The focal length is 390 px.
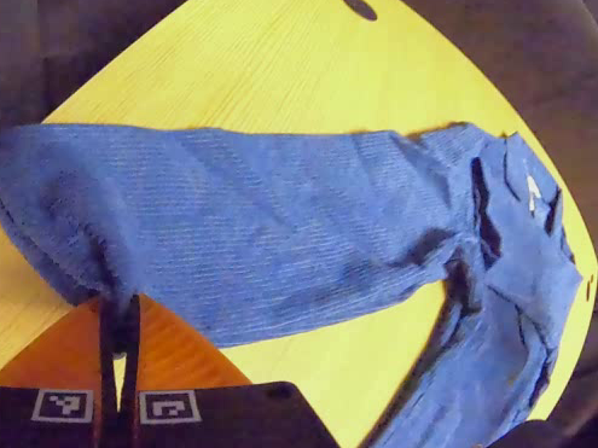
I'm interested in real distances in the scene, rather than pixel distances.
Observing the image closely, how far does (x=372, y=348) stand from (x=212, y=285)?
134 mm

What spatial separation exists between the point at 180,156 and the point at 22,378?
16.1cm

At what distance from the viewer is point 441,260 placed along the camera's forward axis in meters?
0.283

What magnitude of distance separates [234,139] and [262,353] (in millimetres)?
146

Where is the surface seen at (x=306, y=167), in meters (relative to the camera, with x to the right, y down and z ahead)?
(0.006, -0.042, 0.260)

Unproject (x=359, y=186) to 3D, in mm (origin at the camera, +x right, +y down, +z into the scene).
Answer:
(45, -28, 281)

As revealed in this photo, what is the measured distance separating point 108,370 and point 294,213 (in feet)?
0.550

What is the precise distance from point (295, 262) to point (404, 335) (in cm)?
12.1

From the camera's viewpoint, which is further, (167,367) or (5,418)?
(167,367)

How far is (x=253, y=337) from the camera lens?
201mm

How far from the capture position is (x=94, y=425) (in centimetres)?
6.2

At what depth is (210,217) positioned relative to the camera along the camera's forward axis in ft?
0.683

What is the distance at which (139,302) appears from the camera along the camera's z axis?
0.427 feet

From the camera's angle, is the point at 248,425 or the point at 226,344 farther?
the point at 226,344

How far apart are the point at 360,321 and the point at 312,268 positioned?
63 mm

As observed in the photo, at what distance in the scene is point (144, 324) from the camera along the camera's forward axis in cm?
11.7

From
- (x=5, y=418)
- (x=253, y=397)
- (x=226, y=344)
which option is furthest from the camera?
(x=226, y=344)

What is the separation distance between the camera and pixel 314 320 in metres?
0.224

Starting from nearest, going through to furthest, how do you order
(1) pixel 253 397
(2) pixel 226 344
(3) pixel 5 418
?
(3) pixel 5 418 < (1) pixel 253 397 < (2) pixel 226 344

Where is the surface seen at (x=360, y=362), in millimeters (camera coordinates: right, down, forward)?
(51, 105, 251)

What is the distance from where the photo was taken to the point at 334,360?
0.240 metres

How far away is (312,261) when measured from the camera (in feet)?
0.774

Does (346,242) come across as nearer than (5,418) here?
No
